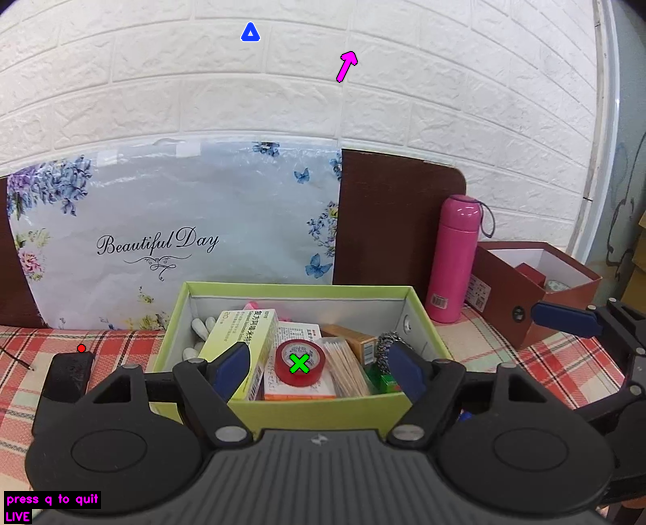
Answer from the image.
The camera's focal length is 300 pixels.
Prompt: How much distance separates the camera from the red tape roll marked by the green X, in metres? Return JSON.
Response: {"value_m": 0.265}

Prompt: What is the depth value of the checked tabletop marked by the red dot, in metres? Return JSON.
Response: {"value_m": 0.320}

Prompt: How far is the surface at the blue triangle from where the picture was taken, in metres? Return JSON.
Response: {"value_m": 0.267}

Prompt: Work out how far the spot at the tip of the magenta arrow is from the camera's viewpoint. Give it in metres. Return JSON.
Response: {"value_m": 0.308}

